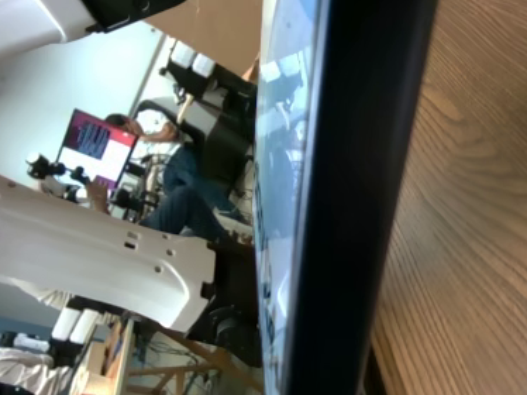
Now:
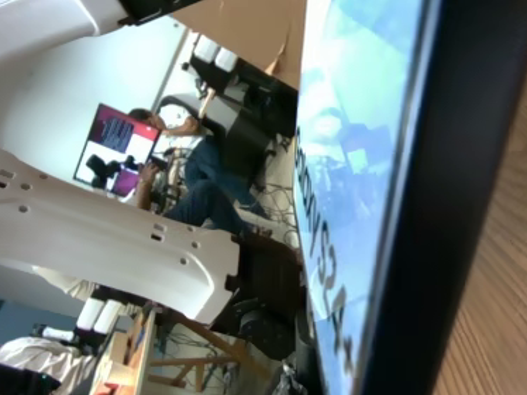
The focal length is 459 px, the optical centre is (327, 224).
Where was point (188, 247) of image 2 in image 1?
[162, 255]
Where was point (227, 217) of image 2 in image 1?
[206, 224]
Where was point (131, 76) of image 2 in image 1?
[107, 81]
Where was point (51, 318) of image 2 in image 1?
[25, 328]
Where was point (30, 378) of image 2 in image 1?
[2, 392]
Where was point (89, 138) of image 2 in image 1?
[64, 145]
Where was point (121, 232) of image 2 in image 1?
[94, 240]
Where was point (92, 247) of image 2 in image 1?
[63, 256]
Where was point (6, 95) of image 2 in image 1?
out of view
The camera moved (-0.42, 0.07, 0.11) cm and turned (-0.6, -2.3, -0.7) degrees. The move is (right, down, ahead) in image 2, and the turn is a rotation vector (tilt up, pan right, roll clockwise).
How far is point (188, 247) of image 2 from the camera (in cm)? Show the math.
Same point in image 1: (162, 255)
Lens distortion: small
Without the rotation = (162, 255) rotated by (0.6, 2.3, 0.7) degrees = (182, 248)
Parallax in x = 182 − 188 = -6 px, too small to triangulate
Estimated depth ≈ 34.9 cm
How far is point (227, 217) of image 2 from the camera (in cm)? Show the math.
Same point in image 1: (206, 224)
Lens distortion: small
Without the rotation = (206, 224) rotated by (0.6, 2.3, 0.7) degrees = (226, 218)
Parallax in x = 226 − 227 = -1 px, too small to triangulate
Estimated depth ≈ 266.8 cm
